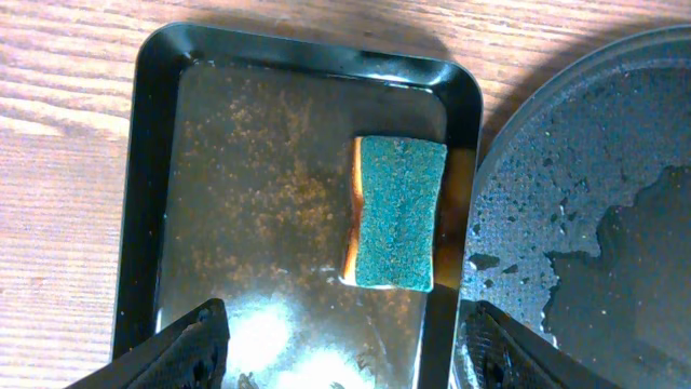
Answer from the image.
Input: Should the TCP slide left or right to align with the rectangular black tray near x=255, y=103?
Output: left
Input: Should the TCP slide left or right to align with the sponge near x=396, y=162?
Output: right
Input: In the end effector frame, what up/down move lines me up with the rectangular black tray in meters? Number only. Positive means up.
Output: 0.027
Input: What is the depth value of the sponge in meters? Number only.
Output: 0.201
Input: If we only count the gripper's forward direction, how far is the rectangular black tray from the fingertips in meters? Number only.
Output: 0.152
